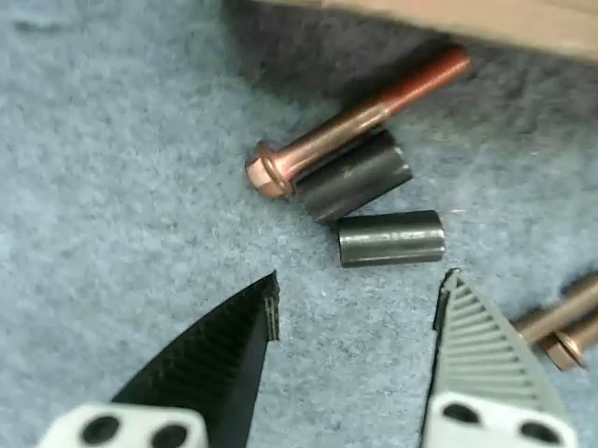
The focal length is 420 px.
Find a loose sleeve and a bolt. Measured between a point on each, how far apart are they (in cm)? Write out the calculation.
Loose sleeve: pixel (390, 238), depth ≈ 14.1 cm
Bolt: pixel (361, 120), depth ≈ 12.9 cm
Gap in the image plane ≈ 3.8 cm
Depth gap = 14.1 − 12.9 = 1.2 cm
Distance = √(gap in the image plane² + depth gap²) = √(3.8² + 1.2²) = 4.0 cm
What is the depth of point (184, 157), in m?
0.144
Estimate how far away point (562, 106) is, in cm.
13.4
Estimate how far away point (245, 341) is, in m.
0.103
